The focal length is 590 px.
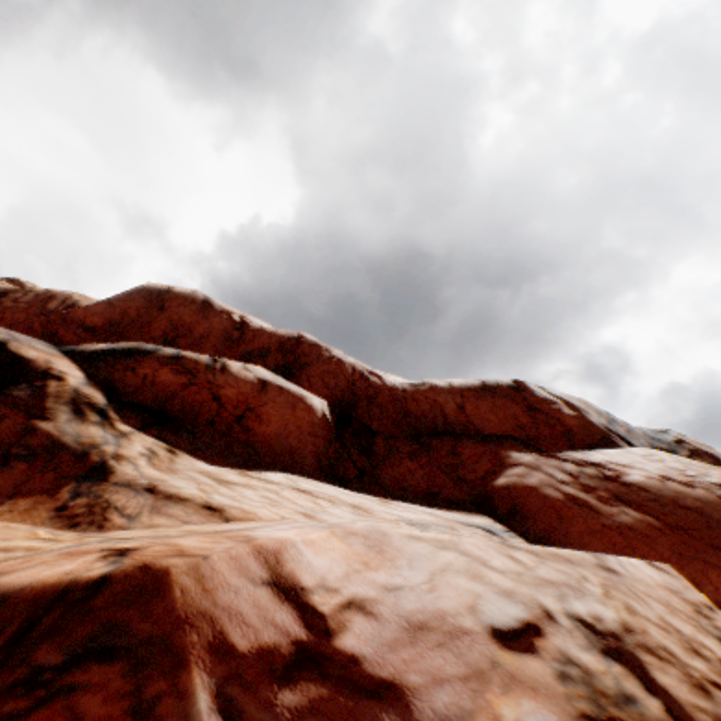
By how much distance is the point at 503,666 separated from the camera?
436 cm

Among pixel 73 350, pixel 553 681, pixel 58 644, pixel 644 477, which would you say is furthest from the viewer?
pixel 644 477

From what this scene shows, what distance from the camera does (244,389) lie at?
15.3 m

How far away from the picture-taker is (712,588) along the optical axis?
44.0 ft

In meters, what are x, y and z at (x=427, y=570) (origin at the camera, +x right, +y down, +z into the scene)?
(0.63, 1.99, 5.45)

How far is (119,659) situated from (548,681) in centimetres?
312

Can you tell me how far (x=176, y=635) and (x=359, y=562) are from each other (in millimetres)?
2072

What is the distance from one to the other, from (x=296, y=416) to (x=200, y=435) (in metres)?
2.70

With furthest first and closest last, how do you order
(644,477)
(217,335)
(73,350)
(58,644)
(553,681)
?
(217,335)
(644,477)
(73,350)
(553,681)
(58,644)

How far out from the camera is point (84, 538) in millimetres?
6893

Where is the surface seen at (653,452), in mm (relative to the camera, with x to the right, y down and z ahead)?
(8958, 3011, 19422)

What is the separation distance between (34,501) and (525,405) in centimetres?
1544

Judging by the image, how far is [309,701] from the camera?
3.49 meters

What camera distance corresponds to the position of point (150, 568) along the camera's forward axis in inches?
162

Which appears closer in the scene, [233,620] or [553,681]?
[233,620]

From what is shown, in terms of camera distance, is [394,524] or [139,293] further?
[139,293]

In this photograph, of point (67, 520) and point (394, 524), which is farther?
point (394, 524)

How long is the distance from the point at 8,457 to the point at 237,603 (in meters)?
8.14

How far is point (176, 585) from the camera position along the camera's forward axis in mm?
3948

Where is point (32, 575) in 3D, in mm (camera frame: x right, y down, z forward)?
(-2722, 1786, 4415)

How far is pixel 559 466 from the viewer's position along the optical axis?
16776 mm

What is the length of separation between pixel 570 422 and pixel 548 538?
5933 mm

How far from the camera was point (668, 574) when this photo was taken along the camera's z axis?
7.29 m
